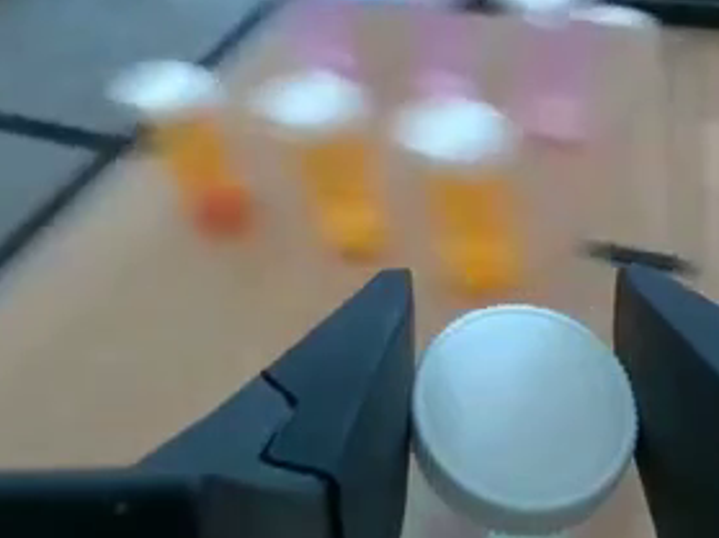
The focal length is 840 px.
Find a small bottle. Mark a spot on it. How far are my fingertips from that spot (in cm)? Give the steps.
Where the fingertips would meet: at (511, 308), depth ~ 11.0 cm
Small bottle: at (313, 104), depth ~ 25.3 cm
Forward = object depth - fingertip depth = 25.3 - 11.0 = 14.3 cm
Right of the fingertips ~ -4.7 cm
Down from the fingertips ~ -3.7 cm
Distance = sqrt(forward**2 + right**2 + down**2) = sqrt(14.3**2 + (-4.7)**2 + (-3.7)**2) = 15.5 cm
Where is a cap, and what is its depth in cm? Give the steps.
Location: (524, 408)
Opposite edges: (524, 305), (524, 534)
Apparent size = 534 - 305 = 229 px
Actual size ~ 2.8 cm
Depth = focal length * actual size / apparent size = 840 * 2.8 / 229 = 10.3 cm
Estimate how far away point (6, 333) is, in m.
0.287
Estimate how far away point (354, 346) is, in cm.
8.0
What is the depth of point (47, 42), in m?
2.611
